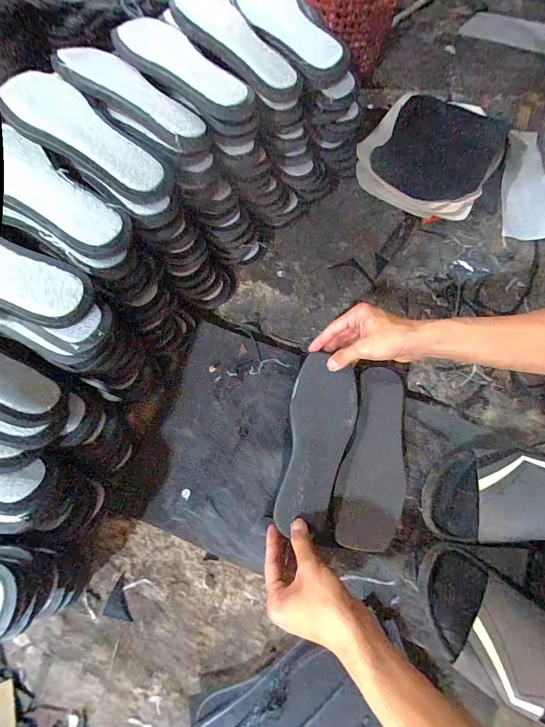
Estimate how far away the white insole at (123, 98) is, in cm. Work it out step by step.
Edge pixels: (56, 51), (209, 146)
True span ~ 20.9 cm
Span in pixels = sqrt((209 - 56)**2 + (146 - 51)**2) = 180 px
Focal length ~ 340 px
Depth = focal length * true span / span in pixels = 340 * 20.9 / 180 = 39.5 cm
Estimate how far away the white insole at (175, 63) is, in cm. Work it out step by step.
Edge pixels: (120, 25), (253, 114)
True span ~ 19.6 cm
Span in pixels = sqrt((253 - 120)**2 + (114 - 25)**2) = 160 px
Depth = focal length * true span / span in pixels = 340 * 19.6 / 160 = 41.7 cm
